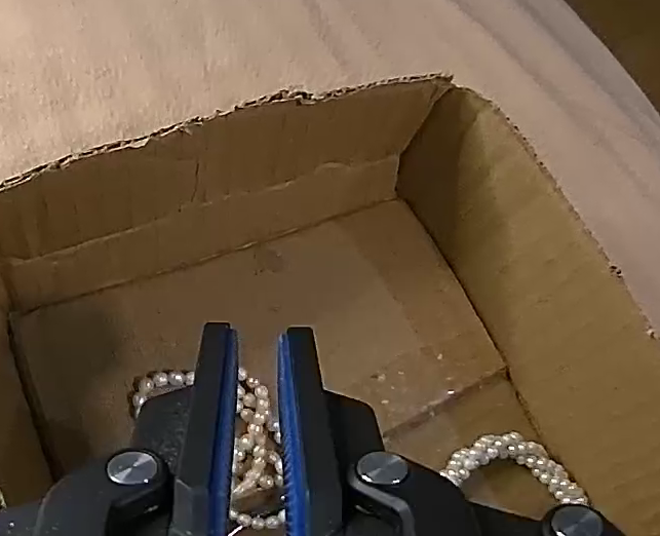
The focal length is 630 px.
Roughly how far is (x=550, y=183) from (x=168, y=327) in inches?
5.13

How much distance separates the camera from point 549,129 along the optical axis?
0.984 feet

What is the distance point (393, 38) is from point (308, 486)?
26.5 centimetres

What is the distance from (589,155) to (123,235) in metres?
0.231

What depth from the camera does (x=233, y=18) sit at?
0.278 meters

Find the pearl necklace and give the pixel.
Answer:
(251, 441)

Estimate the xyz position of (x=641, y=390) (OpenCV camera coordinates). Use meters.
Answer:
(0.100, 0.041, 0.183)

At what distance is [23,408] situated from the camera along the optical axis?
0.524ft

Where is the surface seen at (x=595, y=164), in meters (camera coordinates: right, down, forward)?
(0.136, -0.048, 0.300)

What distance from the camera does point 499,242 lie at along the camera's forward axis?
0.708ft

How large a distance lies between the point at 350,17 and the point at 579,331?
0.192 metres

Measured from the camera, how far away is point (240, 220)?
209 mm

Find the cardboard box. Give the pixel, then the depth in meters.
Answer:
[548,193], 0.194 meters

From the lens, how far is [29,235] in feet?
0.530

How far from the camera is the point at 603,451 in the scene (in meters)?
0.200

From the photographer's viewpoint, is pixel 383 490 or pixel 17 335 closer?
pixel 383 490

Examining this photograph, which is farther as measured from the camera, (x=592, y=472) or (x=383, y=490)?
(x=592, y=472)

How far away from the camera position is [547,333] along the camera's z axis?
20.9cm

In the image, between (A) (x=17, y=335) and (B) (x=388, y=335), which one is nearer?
(A) (x=17, y=335)
